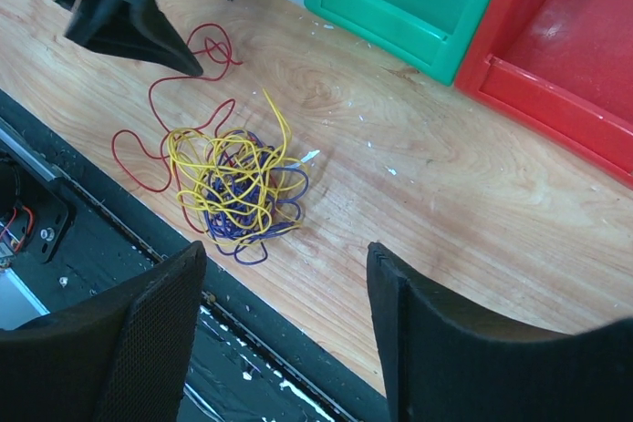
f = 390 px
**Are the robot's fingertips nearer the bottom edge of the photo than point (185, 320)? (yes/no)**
no

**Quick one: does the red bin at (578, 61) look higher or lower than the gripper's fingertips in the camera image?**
higher

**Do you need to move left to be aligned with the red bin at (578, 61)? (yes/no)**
no

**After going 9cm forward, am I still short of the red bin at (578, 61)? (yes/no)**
yes

